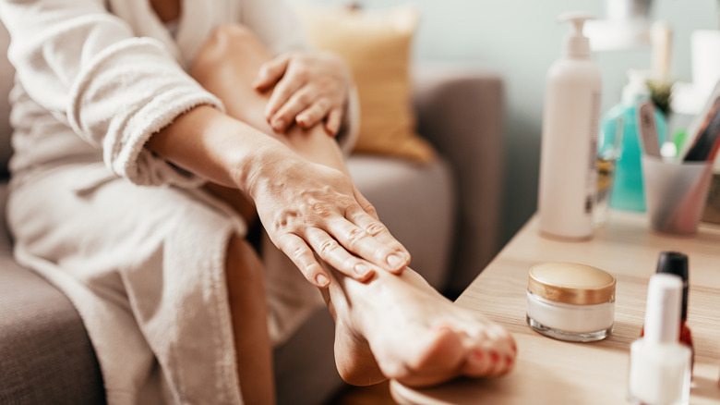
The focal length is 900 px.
Input: Does the gap between the lens and the teal spray bottle at (x=630, y=142) exceed 2.1 m?
1. Yes
2. No
Output: 2.
Input: Let me check the distance from the teal spray bottle at (x=630, y=142) to the cosmetic jar at (x=570, y=301).
1. 0.42 m
2. 0.22 m
Output: 1.
Input: Depth estimate for the cosmetic jar at (x=570, y=301), please.
1. 0.31 m
2. 0.14 m
3. 0.67 m
4. 1.48 m
Output: 3.
Input: Report the depth value at the nail polish bottle at (x=682, y=272).
1. 0.30 m
2. 0.64 m
3. 1.34 m
4. 2.83 m
Output: 2.
Input: Is point (x=556, y=108) less than 2 m from the camera?
1. Yes
2. No
Output: 1.
Input: Camera distance of the lotion bottle at (x=570, y=139)?
1. 0.89 m
2. 0.45 m
Output: 1.
Input: Where along the depth axis is point (x=50, y=57), counting from the camera?
1. 0.33 m
2. 0.55 m
3. 0.20 m
4. 0.92 m
Output: 4.
Input: Please report the distance between the lens and point (x=250, y=342).
1. 0.93 m
2. 3.26 m
3. 1.74 m
4. 6.09 m
Output: 1.
